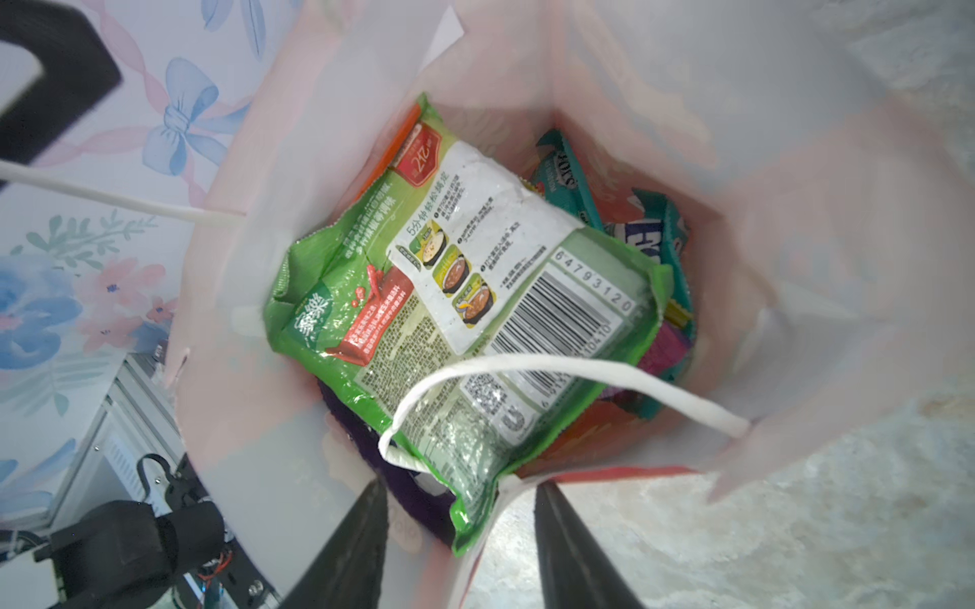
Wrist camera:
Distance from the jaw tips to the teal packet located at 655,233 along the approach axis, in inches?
4.1
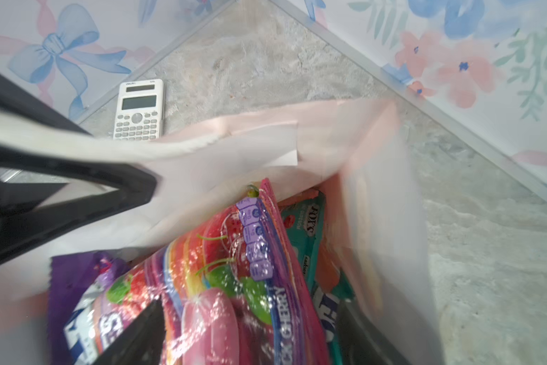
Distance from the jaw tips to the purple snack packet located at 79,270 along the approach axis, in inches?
1.4
